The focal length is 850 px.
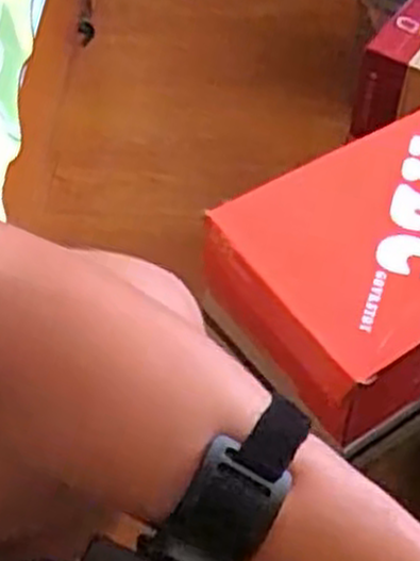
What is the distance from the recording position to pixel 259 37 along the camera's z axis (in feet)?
4.909

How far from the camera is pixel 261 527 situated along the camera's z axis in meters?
0.346

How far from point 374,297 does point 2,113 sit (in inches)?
17.44

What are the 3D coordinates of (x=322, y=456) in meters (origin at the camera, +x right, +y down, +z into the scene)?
(0.046, 0.071, 0.357)

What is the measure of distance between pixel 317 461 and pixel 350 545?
0.034 metres

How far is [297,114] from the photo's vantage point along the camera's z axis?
4.452 ft

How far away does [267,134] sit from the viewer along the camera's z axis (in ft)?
4.392

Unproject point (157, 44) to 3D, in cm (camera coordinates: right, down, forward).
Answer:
(-9.5, -43.0, 151.4)

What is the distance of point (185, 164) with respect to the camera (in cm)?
135.7

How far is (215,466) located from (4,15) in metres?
0.728

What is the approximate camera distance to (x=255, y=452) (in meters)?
0.348

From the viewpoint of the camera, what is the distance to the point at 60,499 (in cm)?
40.3

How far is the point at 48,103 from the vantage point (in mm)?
1384

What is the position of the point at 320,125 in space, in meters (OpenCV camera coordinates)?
(0.172, -0.242, 1.303)

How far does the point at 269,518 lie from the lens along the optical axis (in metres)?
0.344
